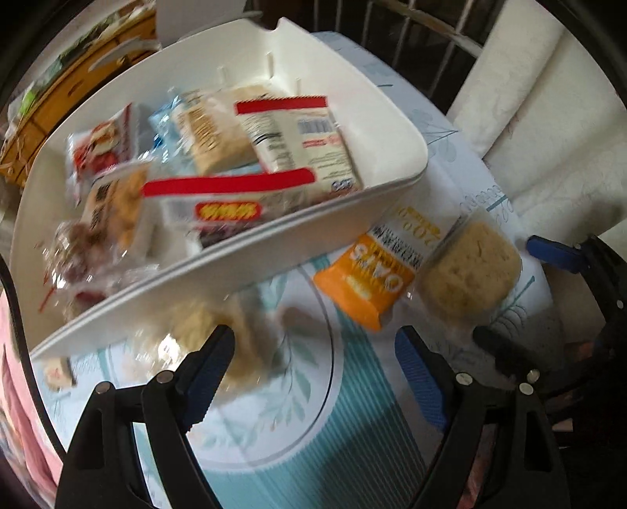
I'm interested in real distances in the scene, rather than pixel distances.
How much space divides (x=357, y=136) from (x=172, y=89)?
0.720 ft

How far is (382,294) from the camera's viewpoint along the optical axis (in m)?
0.140

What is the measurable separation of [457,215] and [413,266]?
0.086 metres

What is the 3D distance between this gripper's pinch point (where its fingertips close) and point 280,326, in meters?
0.036

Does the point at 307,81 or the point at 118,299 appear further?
the point at 307,81

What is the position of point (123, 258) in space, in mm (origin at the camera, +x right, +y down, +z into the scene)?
(-135, -5, 134)

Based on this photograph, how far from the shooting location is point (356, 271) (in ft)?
0.484

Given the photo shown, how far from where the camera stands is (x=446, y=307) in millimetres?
136

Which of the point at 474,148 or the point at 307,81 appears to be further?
the point at 474,148

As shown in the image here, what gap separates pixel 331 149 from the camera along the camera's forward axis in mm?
145

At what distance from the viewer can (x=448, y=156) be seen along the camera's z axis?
7.74 inches

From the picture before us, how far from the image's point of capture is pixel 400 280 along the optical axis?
0.463 ft

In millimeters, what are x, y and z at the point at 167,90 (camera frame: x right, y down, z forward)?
(-160, -193, 176)

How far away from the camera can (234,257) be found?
9.2 centimetres

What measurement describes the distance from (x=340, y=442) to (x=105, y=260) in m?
0.214

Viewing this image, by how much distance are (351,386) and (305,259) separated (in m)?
0.093

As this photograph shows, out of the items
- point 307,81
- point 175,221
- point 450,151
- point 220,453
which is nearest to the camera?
point 175,221

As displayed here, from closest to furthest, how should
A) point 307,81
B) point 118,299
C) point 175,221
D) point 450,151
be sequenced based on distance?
1. point 118,299
2. point 175,221
3. point 307,81
4. point 450,151

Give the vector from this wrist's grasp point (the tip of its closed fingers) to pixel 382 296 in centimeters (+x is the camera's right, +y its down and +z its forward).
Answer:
(4.2, -1.6, 0.9)

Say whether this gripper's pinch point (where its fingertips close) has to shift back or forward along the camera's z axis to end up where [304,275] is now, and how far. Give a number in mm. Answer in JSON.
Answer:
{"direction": "forward", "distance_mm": 37}

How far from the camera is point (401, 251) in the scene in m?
0.148

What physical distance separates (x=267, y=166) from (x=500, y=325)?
220 millimetres

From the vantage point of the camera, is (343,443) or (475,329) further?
(343,443)

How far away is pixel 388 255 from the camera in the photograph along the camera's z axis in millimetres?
148

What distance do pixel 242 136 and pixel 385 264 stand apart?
126 millimetres

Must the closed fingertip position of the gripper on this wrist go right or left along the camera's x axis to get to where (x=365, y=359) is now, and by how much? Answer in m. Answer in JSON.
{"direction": "right", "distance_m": 0.036}

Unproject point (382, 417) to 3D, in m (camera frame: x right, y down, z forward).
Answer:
(0.050, 0.109, 0.143)
